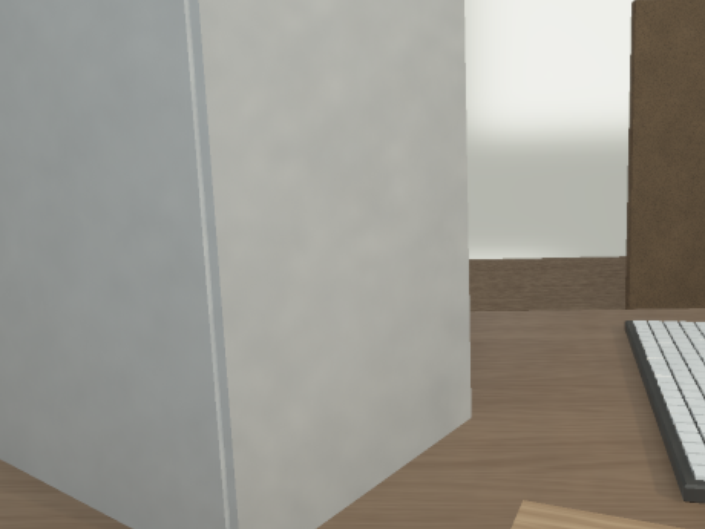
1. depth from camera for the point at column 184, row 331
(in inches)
16.5
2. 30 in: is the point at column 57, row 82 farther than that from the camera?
no
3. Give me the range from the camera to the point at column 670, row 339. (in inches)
30.9
